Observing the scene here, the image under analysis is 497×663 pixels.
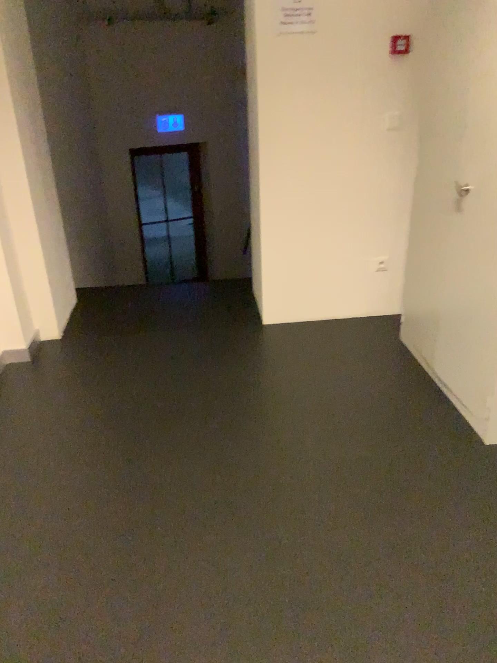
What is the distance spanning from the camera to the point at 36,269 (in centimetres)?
303

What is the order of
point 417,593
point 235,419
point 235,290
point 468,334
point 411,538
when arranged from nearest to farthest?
point 417,593, point 411,538, point 468,334, point 235,419, point 235,290

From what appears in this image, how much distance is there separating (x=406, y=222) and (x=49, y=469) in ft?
7.33

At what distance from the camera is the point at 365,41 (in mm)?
2779

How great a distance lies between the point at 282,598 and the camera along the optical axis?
163 centimetres

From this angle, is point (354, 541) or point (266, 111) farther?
point (266, 111)

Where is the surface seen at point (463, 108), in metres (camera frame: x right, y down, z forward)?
(0.87, -0.87, 2.23)

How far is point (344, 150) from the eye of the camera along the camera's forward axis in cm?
299

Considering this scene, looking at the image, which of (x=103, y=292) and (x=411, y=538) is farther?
(x=103, y=292)

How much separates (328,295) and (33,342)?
174 centimetres

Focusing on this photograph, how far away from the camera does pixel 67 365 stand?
296cm

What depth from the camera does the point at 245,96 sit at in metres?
2.87

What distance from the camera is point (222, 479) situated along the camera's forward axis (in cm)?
211

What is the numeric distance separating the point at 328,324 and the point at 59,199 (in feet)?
7.54

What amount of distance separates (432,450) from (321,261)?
140cm

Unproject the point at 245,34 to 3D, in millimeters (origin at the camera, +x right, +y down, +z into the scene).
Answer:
(-7, -1452, 2752)

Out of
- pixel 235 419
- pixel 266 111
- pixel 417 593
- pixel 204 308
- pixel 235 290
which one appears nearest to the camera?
pixel 417 593

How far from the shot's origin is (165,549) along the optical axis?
181 centimetres

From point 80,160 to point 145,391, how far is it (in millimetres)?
2715

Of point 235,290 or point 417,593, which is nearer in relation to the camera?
point 417,593

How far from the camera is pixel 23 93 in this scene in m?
2.82

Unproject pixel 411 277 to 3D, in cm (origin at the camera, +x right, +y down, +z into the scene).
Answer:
(88, -25, 296)

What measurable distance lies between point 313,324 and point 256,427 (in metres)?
1.12
